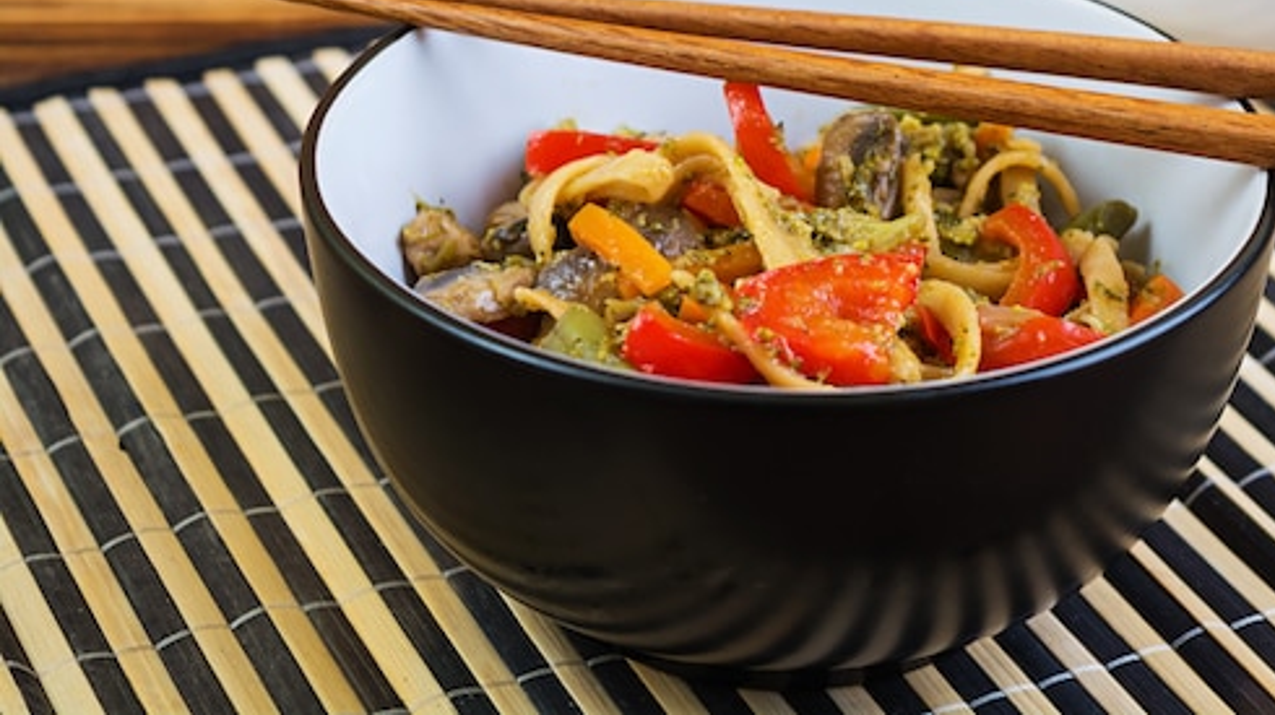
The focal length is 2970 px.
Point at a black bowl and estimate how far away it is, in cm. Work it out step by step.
Location: (755, 464)
Edge pixels: (318, 284), (1193, 456)
Apparent span = √((1193 − 318)² + (456 − 284)²) = 892 px
Real span ≈ 12.2 cm
Depth = focal length × real span / apparent span = 2970 × 12.2 / 892 = 40.6 cm
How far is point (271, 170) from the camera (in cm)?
56.9
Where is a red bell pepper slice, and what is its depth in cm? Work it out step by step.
Location: (833, 313)
Edge pixels: (742, 323), (914, 302)
Apparent span = √((914 − 742)² + (323 − 302)²) = 173 px
Real span ≈ 2.5 cm
Depth = focal length × real span / apparent span = 2970 × 2.5 / 173 = 42.9 cm
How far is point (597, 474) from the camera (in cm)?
39.6
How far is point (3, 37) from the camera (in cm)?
61.6
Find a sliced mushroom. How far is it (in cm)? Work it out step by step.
Location: (862, 162)
Edge pixels: (857, 209), (870, 110)
Apparent span = √((870 − 857)² + (209 − 110)²) = 100 px
Real span ≈ 1.6 cm
Depth = focal length × real span / apparent span = 2970 × 1.6 / 100 = 47.5 cm
